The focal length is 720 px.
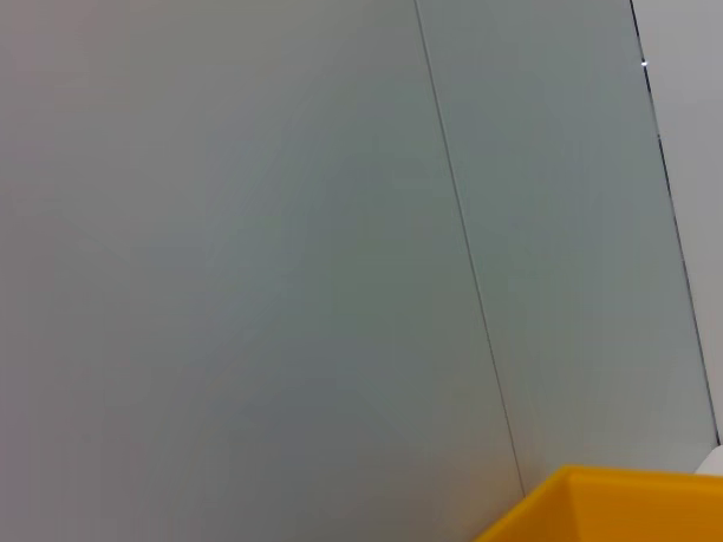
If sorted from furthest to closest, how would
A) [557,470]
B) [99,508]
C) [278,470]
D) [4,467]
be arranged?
1. [557,470]
2. [278,470]
3. [99,508]
4. [4,467]

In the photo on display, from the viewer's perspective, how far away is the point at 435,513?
0.448m

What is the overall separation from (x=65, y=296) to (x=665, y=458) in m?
0.615

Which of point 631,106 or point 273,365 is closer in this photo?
point 273,365

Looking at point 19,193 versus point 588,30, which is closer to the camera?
point 19,193

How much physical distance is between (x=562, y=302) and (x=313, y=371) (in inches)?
11.31

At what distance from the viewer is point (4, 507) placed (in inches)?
10.61

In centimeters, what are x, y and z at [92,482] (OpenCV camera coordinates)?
(-11.0, 8.7, 29.5)

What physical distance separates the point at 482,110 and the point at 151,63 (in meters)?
0.279

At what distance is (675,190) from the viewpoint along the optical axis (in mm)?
789

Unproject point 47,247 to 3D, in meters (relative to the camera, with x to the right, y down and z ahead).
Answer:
(-0.128, -0.010, 0.293)

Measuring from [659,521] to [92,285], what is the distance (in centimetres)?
40.3

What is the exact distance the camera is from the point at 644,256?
729 millimetres

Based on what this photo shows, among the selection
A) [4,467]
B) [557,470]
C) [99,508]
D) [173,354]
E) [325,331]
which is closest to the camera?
[4,467]

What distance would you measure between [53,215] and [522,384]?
0.363m

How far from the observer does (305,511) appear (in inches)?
14.67

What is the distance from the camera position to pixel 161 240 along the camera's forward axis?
331 mm

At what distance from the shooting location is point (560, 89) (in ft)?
2.086

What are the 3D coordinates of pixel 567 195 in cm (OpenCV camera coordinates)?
(17.7, -6.5, 62.6)

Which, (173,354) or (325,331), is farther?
(325,331)

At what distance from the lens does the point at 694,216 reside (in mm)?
784

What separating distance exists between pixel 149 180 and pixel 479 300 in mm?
265

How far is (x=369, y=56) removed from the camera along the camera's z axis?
453mm
